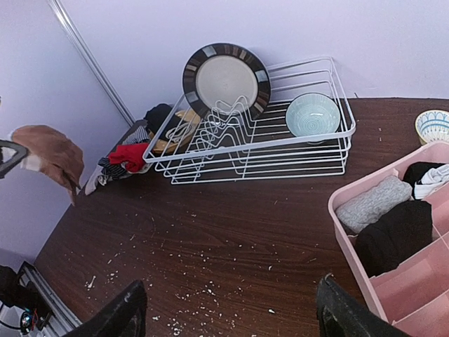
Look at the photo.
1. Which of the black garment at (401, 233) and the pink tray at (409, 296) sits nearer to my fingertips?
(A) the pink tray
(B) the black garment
B
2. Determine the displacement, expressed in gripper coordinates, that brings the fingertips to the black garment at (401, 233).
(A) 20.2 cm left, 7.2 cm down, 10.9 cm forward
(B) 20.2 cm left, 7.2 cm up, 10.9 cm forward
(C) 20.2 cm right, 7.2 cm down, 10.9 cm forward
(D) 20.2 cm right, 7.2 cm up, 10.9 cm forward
C
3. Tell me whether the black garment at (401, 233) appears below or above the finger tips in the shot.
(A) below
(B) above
B
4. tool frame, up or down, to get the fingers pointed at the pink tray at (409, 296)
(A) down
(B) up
A
